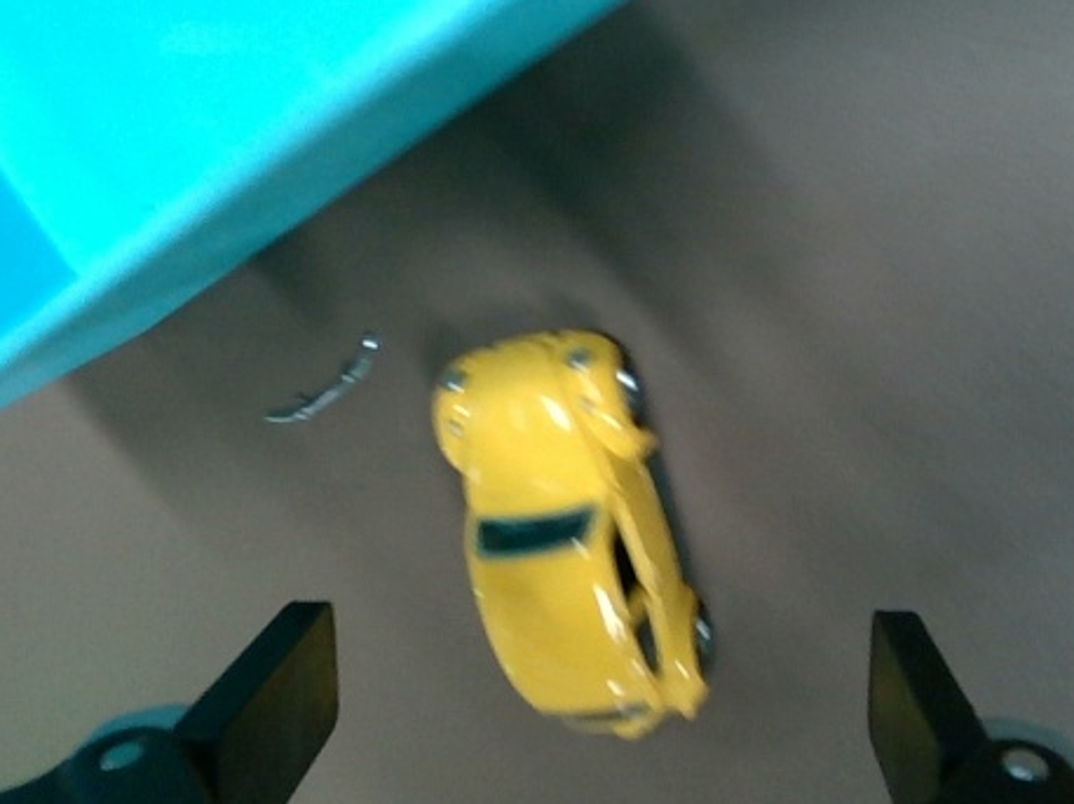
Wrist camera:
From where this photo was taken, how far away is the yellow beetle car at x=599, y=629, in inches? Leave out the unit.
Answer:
8.2
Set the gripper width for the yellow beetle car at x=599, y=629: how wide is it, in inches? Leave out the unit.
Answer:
1.9
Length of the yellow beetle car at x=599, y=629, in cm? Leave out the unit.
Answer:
10.3
